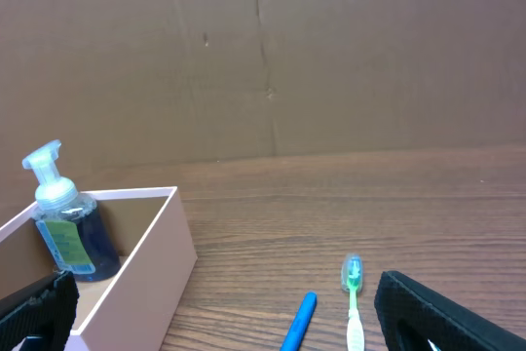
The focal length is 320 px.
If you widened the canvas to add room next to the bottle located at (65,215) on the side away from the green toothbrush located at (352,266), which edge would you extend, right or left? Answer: left
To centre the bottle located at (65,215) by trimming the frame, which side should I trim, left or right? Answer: right
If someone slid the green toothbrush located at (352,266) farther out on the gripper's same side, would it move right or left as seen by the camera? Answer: right
